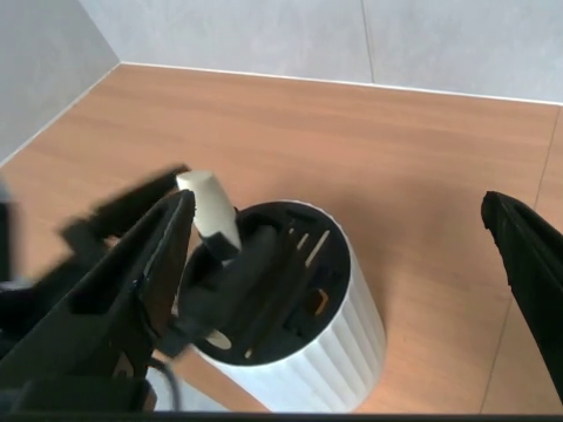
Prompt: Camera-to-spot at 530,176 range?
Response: 20.4 inches.

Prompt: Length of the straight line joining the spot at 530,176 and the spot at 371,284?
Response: 11.0 inches.

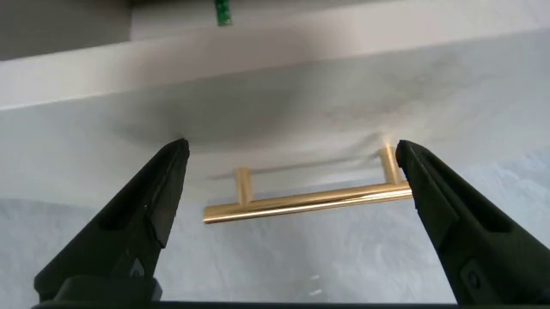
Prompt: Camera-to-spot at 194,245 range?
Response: 25.5 inches.

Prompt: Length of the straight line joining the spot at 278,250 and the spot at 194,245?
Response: 7.7 inches.

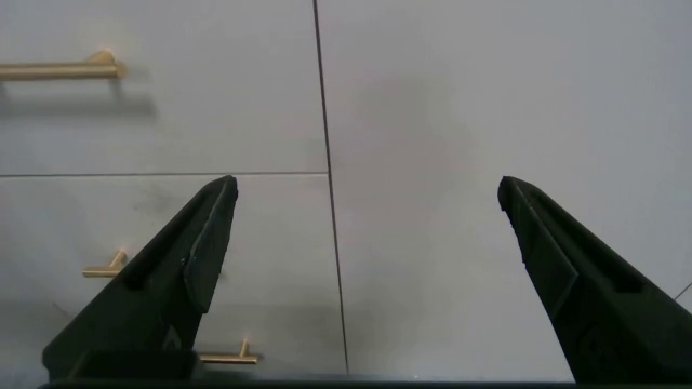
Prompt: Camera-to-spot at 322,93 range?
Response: 10.8 inches.

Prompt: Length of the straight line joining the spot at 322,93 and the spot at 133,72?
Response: 5.6 inches.

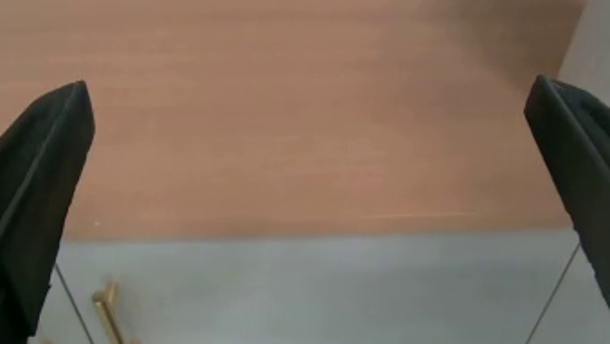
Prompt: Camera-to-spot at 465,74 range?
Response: 20.2 inches.

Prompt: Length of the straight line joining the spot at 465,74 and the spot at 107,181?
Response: 12.3 inches.

